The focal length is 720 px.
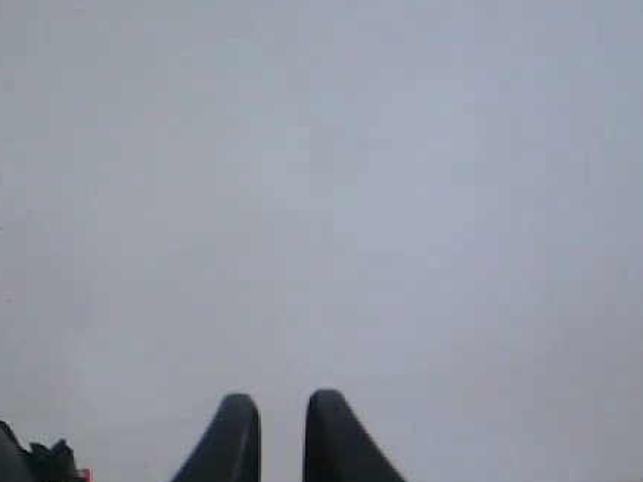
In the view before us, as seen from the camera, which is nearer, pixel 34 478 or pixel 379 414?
pixel 34 478

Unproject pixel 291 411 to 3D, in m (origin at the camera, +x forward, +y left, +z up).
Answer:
(0.724, 0.030, -0.171)

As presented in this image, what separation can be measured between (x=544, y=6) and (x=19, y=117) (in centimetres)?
44.6

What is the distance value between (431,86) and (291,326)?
0.255 m

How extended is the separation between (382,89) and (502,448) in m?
0.377

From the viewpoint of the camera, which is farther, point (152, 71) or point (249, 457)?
point (152, 71)

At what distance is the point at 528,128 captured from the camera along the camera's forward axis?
0.625 m

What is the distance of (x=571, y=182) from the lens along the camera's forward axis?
64.0cm

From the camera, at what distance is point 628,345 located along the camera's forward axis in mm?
694

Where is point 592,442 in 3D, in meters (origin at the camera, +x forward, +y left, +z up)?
(0.730, -0.264, -0.198)

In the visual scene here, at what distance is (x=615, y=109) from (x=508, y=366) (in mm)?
251

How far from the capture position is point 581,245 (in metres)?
0.660

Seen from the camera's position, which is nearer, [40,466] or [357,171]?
[40,466]

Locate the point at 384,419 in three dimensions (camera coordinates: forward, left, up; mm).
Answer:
(725, -62, -177)

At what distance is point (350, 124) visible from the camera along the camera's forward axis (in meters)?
0.624

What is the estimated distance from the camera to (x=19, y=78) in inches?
24.08

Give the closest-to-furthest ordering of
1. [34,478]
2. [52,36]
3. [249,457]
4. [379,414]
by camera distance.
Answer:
[249,457], [34,478], [52,36], [379,414]

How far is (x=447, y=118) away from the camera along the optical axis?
0.622m

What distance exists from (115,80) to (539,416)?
0.505 meters

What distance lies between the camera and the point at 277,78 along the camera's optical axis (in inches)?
24.04

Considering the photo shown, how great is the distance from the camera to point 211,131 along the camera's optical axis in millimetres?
626

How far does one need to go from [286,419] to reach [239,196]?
236 millimetres

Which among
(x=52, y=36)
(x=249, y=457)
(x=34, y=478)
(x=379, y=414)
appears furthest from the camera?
(x=379, y=414)
